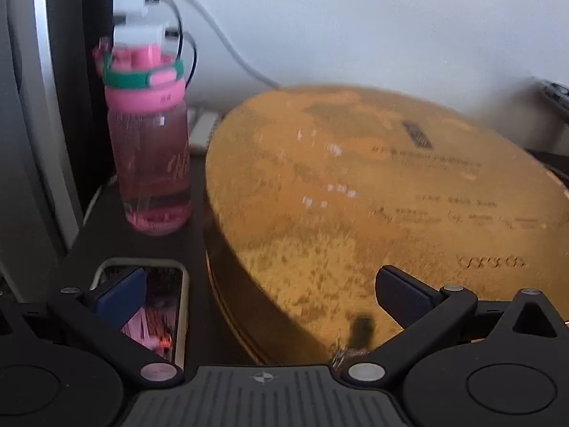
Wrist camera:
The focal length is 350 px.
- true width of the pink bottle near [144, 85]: 6.8 centimeters
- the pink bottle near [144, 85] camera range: 24.9 centimeters
